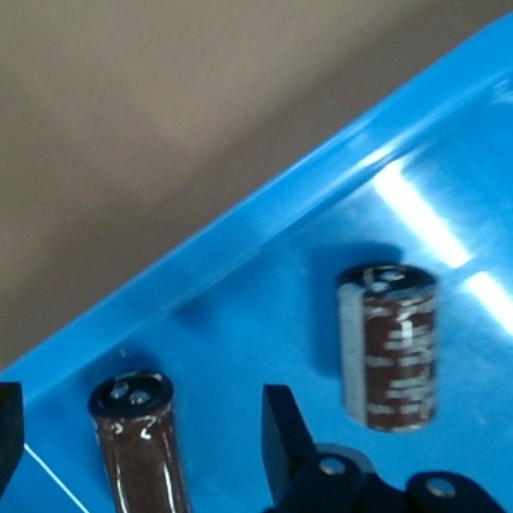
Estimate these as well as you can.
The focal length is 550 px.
Lateral shift needed to align the end effector with the tray located at [479, 177]? I need it in millimetres. No need to be exact. Use a full sentence. Seen from the wrist camera, the tray located at [479, 177] is offset from the fingertips by 107 mm right.
How far off are the gripper fingertips from the dark brown capacitor located at [132, 410]? I need it in millimetres. No need to be exact. Use a full sentence. From the fingertips, the distance to the dark brown capacitor located at [132, 410] comes to 17 mm.
